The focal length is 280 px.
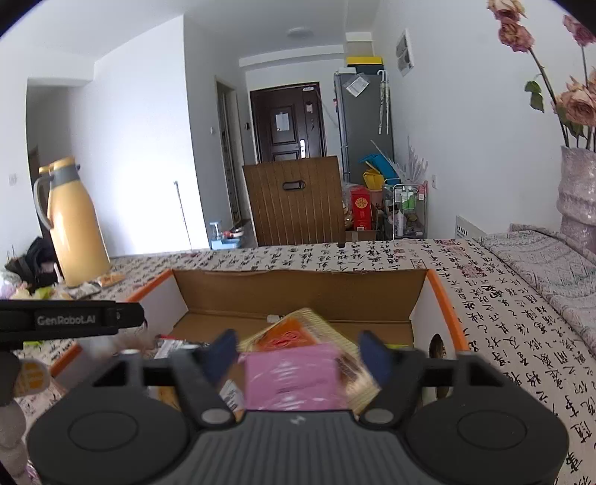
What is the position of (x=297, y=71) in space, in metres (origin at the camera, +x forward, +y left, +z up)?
(3.618, 0.027, 3.157)

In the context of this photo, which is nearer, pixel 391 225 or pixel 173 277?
pixel 173 277

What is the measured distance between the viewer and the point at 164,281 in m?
0.327

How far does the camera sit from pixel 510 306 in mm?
288

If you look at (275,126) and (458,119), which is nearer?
(458,119)

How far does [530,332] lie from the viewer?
0.777 feet

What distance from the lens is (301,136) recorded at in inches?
163.05

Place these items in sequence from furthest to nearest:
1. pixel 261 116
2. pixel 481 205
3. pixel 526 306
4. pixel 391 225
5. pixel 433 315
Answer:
1. pixel 261 116
2. pixel 391 225
3. pixel 481 205
4. pixel 526 306
5. pixel 433 315

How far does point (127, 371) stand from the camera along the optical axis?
0.230 ft

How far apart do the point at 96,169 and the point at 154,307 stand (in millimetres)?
3284

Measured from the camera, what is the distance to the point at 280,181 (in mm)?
1051

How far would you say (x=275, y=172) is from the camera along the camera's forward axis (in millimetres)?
1046

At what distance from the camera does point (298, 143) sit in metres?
4.198

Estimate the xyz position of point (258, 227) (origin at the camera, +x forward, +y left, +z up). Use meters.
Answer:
(1.070, 0.159, 0.164)

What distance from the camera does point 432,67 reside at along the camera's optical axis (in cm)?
115.3

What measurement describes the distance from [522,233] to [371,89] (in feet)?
8.343

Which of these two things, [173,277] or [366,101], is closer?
[173,277]

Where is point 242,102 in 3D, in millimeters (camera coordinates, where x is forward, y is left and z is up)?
(3666, 871, 2579)

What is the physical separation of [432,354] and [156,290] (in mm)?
310

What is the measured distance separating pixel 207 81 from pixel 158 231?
71.01 inches

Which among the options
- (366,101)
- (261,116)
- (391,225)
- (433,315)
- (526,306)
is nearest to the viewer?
(433,315)

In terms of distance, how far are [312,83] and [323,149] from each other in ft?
3.777

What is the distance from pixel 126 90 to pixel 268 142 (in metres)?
2.547
